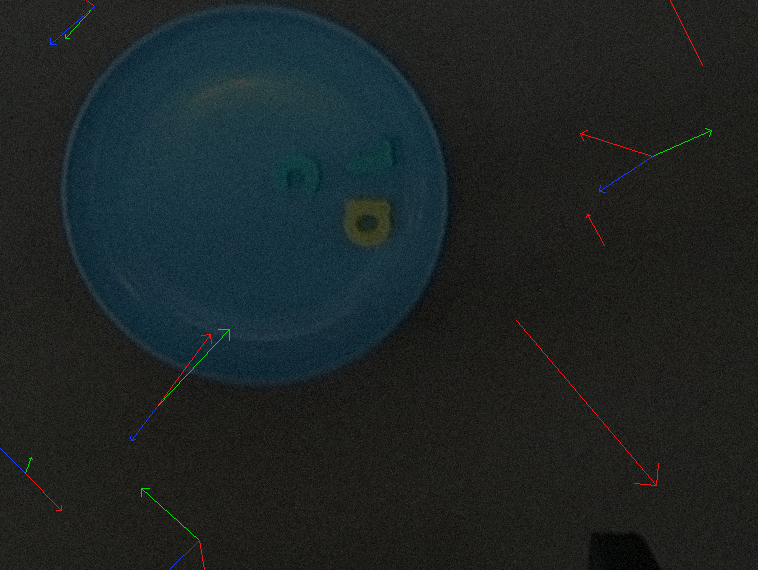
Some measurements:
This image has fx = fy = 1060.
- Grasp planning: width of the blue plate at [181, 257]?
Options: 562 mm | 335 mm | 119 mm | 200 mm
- 200 mm
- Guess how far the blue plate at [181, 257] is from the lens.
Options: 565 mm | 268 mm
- 565 mm
